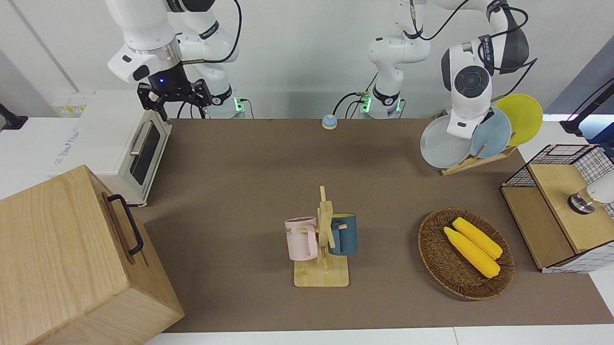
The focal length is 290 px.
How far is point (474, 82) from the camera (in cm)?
65.8
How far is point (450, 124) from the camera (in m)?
0.81
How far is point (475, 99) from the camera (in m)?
0.67
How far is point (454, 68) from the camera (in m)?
0.70
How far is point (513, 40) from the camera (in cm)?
66.0
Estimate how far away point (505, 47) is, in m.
0.67
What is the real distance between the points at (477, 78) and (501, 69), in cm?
9.9
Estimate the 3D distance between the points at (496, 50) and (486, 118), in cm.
26.5
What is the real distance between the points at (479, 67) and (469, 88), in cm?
5.1
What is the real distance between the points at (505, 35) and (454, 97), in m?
0.17
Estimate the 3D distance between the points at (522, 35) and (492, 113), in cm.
25.6
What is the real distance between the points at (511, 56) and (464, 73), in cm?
11.4
